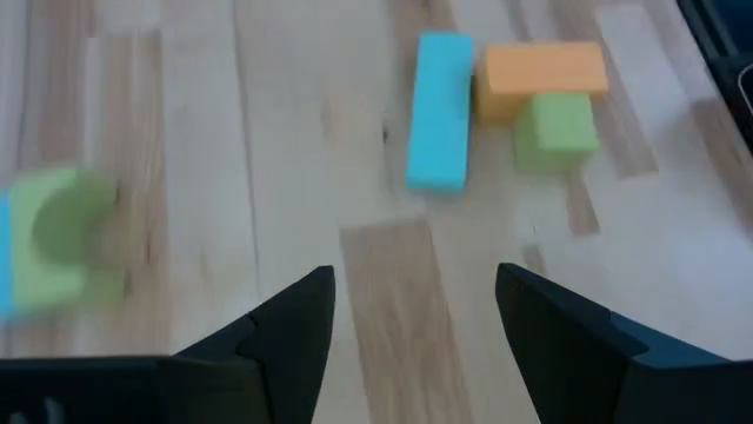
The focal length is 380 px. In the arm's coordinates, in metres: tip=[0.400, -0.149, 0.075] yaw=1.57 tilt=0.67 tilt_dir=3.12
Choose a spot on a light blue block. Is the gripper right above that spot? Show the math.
Light blue block: at (438, 145)
Spot straight below the gripper: (398, 307)
Gap right in the image ≈ 0.020 m
Gap up in the image ≈ 0.078 m
Image right, in the arm's axes = (cos(yaw), sin(yaw)) = (cos(1.57), sin(1.57)) = (0.001, 1.000)
Image up, in the arm's axes = (-sin(yaw), cos(yaw)) = (-1.000, 0.001)
Move = gap right · image right + gap up · image up = 0.020 · (0.001, 1.000) + 0.078 · (-1.000, 0.001) = (-0.078, 0.020) m
Target = tip + move = (0.400, -0.149) + (-0.078, 0.020) = (0.322, -0.129) m
Distance to move = √((-0.078)² + 0.020²) = 0.081 m
Lined up (within 0.02 m)? 0.081 ≥ 0.02, so no
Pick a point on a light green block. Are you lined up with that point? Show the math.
Light green block: at (61, 198)
Spot straight below the gripper: (398, 307)
Gap right in the image ≈ -0.154 m
Gap up in the image ≈ 0.046 m
Image right, in the arm's axes = (cos(yaw), sin(yaw)) = (cos(1.57), sin(1.57)) = (0.001, 1.000)
Image up, in the arm's axes = (-sin(yaw), cos(yaw)) = (-1.000, 0.001)
Move = gap right · image right + gap up · image up = -0.154 · (0.001, 1.000) + 0.046 · (-1.000, 0.001) = (-0.046, -0.154) m
Target = tip + move = (0.400, -0.149) + (-0.046, -0.154) = (0.354, -0.303) m
Distance to move = √((-0.046)² + (-0.154)²) = 0.161 m
Lined up (within 0.02 m)? 0.161 ≥ 0.02, so no
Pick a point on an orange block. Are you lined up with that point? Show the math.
Orange block: at (521, 70)
Spot straight below the gripper: (398, 307)
Gap right in the image ≈ 0.061 m
Gap up in the image ≈ 0.112 m
Image right, in the arm's axes = (cos(yaw), sin(yaw)) = (cos(1.57), sin(1.57)) = (0.001, 1.000)
Image up, in the arm's axes = (-sin(yaw), cos(yaw)) = (-1.000, 0.001)
Move = gap right · image right + gap up · image up = 0.061 · (0.001, 1.000) + 0.112 · (-1.000, 0.001) = (-0.112, 0.061) m
Target = tip + move = (0.400, -0.149) + (-0.112, 0.061) = (0.288, -0.088) m
Distance to move = √((-0.112)² + 0.061²) = 0.128 m
Lined up (within 0.02 m)? 0.128 ≥ 0.02, so no
